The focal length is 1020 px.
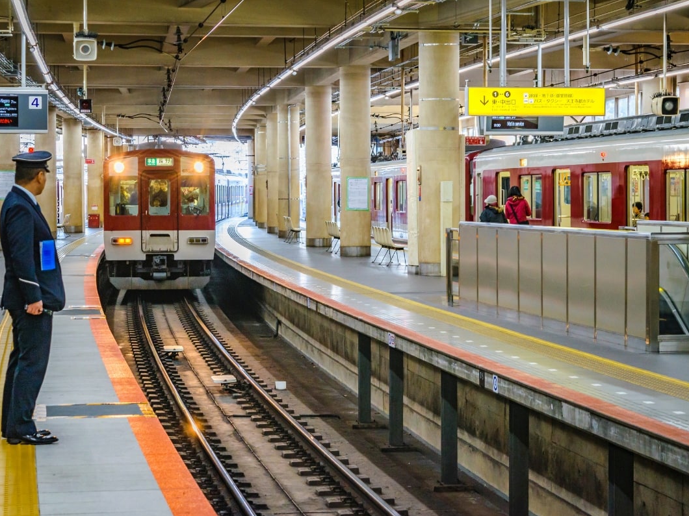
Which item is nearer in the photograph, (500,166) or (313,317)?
(313,317)

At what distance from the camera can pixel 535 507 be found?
9.19 m

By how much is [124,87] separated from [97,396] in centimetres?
3084

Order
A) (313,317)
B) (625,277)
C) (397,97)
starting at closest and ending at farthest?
(625,277)
(313,317)
(397,97)

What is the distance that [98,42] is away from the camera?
91.3 ft

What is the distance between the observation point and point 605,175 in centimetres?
1968

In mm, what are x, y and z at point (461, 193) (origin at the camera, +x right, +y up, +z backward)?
(2419, 1341, -21151)

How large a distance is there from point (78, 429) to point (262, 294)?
58.3 feet

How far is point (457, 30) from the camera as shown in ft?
65.9

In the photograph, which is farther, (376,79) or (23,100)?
(376,79)

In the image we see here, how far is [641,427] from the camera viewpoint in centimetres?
665

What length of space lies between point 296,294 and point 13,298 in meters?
11.1

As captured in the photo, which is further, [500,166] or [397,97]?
[397,97]

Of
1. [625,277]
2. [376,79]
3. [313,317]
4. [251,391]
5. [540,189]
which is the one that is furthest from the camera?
[376,79]

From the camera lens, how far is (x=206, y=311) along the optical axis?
85.8ft

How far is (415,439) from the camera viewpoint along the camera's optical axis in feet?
41.1

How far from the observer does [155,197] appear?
23855mm

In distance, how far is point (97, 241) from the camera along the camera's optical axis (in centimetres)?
3742

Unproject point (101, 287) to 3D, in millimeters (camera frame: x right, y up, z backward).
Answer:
(-6915, -852, -29050)

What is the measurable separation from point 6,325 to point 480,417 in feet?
23.6

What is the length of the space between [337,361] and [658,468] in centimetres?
979

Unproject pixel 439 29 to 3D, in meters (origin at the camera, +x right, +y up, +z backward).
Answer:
(1.87, 4.48, -20.10)

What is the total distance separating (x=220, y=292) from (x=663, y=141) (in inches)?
671
